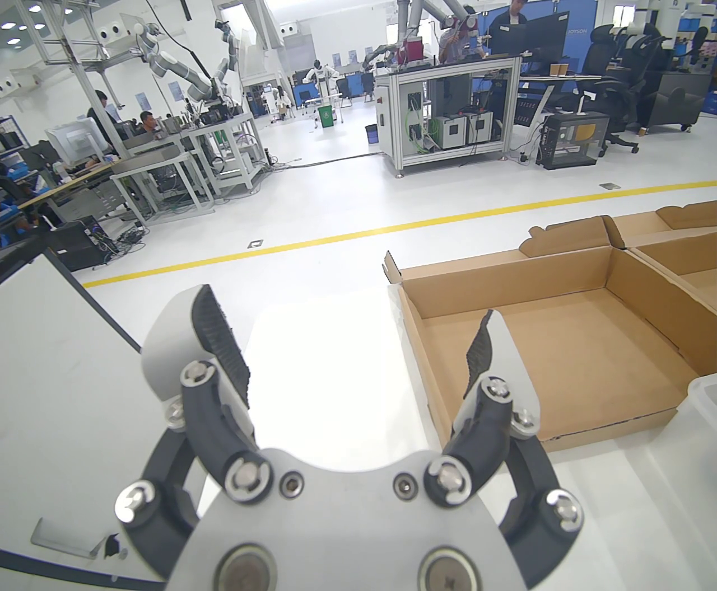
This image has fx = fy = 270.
Which object has the greater depth, point (x=469, y=168) or point (x=104, y=89)?
=> point (x=104, y=89)
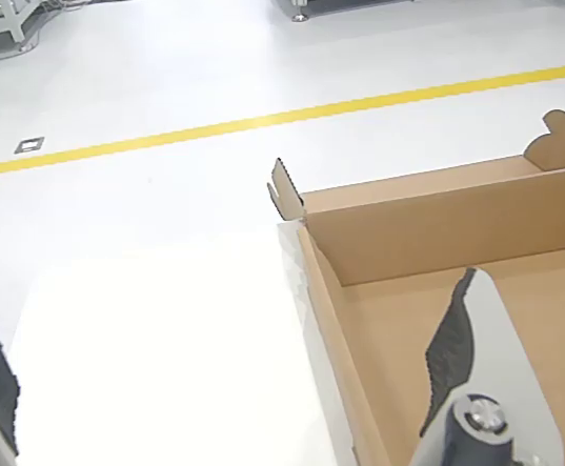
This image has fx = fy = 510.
Which object has the greater depth, point (x=465, y=430) or point (x=153, y=417)?
=> point (x=153, y=417)
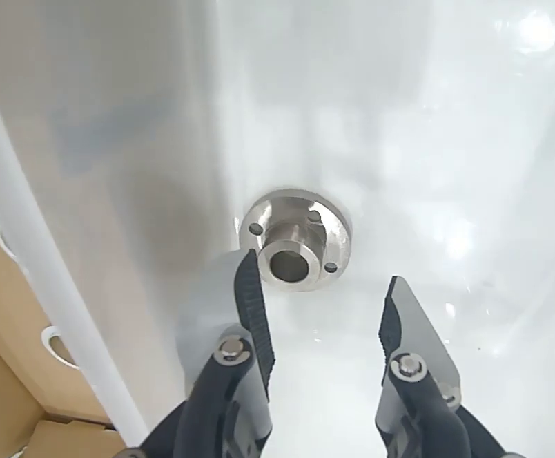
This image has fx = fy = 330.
Which object has the greater depth, point (x=519, y=25) or point (x=38, y=402)?
=> point (x=38, y=402)
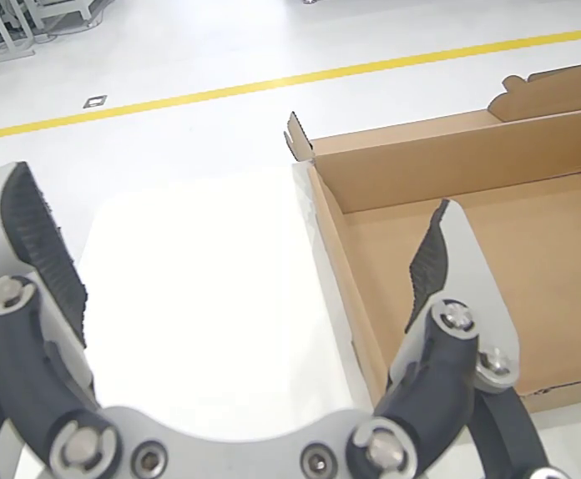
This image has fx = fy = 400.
Which object has the greater depth, point (x=435, y=79) or point (x=369, y=326)?
=> point (x=435, y=79)
